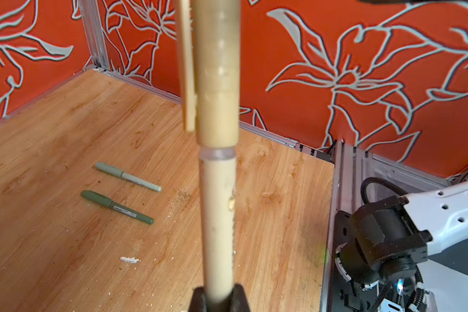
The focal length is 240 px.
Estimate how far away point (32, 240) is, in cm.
38.3
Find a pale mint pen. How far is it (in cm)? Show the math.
Location: (101, 165)
Endpoints: (95, 164), (161, 190)
Span in the image = √((161 − 95)² + (190 − 164)²) = 71 px
Actual span ≈ 14.3 cm
Distance = focal length × actual span ÷ span in the image = 240 × 14.3 ÷ 71 = 48.3 cm
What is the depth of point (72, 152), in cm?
50.6
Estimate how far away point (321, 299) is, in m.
0.381
